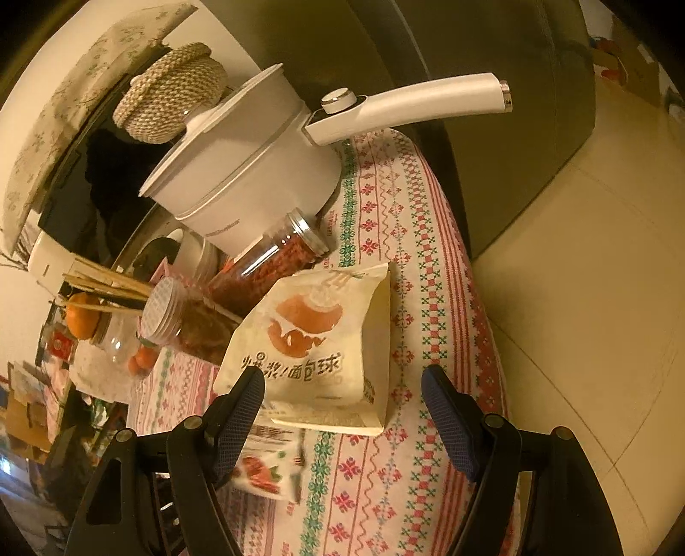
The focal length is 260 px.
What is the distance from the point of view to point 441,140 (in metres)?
0.293

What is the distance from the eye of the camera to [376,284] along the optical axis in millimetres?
189

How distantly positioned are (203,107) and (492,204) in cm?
51.9

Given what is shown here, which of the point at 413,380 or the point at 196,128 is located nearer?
the point at 413,380

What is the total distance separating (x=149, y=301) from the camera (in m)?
0.199

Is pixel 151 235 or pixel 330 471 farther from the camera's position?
pixel 151 235

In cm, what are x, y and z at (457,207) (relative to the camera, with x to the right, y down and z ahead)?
(19.4, -16.0, 40.0)

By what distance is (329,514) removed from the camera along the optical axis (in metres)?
0.154

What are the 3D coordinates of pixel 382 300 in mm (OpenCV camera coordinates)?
(28, 0, 192)

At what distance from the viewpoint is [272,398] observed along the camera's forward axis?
16.0 centimetres

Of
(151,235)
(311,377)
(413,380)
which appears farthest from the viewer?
(151,235)

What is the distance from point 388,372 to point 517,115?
0.507 metres

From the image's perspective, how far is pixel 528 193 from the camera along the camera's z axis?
0.497 meters

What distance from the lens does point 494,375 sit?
6.37 inches

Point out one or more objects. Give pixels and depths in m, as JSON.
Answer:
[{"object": "long handle", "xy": [421, 103], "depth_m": 0.187}, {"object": "pecan packet", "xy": [266, 466], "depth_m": 0.178}]

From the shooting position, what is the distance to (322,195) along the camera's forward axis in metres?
0.303

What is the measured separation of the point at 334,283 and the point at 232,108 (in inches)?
7.17

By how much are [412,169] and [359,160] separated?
3.49 inches
